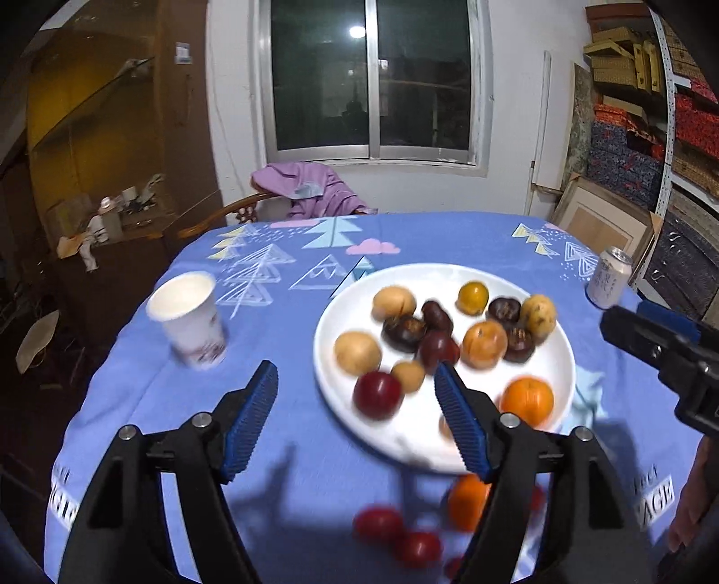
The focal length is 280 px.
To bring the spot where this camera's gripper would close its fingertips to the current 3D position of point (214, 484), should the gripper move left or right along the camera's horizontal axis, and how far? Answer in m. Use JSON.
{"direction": "left", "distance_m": 0.034}

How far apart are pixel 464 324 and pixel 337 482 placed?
0.211 metres

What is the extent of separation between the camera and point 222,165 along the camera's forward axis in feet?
3.811

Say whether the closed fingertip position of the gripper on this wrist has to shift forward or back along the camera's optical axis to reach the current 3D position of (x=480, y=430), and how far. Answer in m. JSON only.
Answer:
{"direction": "back", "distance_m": 0.060}

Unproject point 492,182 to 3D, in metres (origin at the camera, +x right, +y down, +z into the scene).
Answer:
(0.723, -0.601, 1.242)

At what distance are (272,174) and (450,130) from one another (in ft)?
3.118

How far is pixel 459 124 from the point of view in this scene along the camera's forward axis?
1182 mm

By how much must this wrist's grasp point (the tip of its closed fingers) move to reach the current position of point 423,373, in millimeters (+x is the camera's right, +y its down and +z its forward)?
(57, 30, 89)

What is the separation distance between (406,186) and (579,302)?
1.116 m

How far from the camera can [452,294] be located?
0.328 metres

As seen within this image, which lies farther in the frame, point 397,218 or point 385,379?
point 397,218

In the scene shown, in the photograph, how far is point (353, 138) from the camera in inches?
49.49

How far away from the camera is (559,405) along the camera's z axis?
171mm

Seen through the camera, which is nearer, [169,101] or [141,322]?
[141,322]

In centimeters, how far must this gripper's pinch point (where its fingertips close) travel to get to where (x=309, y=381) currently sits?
13.3

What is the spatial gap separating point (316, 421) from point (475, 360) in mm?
150

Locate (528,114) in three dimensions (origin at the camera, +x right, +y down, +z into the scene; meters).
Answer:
(0.892, -0.933, 0.981)

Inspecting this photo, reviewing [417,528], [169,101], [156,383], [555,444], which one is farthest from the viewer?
[169,101]

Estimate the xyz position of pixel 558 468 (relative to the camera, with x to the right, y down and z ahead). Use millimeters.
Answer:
(63, 53, 55)

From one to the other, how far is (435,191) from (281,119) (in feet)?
2.915

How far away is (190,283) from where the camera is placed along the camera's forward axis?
250 mm

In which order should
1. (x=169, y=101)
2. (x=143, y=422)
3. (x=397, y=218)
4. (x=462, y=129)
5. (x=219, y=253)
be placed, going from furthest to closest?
1. (x=462, y=129)
2. (x=169, y=101)
3. (x=397, y=218)
4. (x=219, y=253)
5. (x=143, y=422)

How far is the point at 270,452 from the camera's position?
188 mm

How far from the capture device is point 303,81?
3.505ft

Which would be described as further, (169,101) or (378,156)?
(378,156)

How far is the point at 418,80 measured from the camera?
3.464 feet

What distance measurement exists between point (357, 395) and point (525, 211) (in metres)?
1.591
